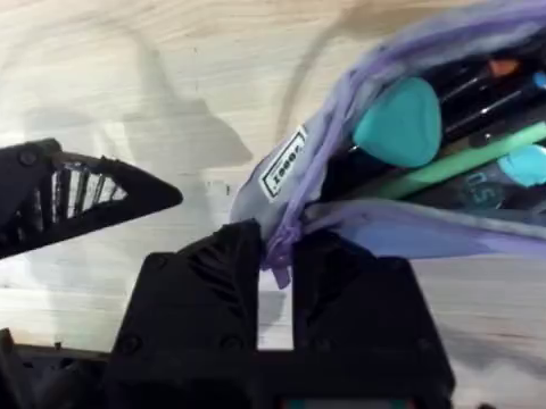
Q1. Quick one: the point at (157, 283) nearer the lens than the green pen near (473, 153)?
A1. Yes.

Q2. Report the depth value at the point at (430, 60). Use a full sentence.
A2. The camera sees the point at (430, 60) at a depth of 7.3 inches.

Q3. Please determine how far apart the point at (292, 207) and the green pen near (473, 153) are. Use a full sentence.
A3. The Euclidean distance from the point at (292, 207) to the green pen near (473, 153) measures 3.4 inches.

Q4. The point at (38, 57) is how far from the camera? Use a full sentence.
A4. From the lens, the point at (38, 57) is about 11.1 inches away.

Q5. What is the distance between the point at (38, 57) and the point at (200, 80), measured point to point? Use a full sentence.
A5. The actual distance between the point at (38, 57) and the point at (200, 80) is close to 4.7 inches.

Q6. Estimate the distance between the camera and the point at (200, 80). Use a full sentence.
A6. The point at (200, 80) is at a depth of 10.0 inches.

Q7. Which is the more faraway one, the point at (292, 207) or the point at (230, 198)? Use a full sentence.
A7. Of the point at (292, 207) and the point at (230, 198), the one with the larger depth is the point at (230, 198).

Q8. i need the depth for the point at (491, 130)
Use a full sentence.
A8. In this image, the depth of the point at (491, 130) is roughly 7.3 inches.

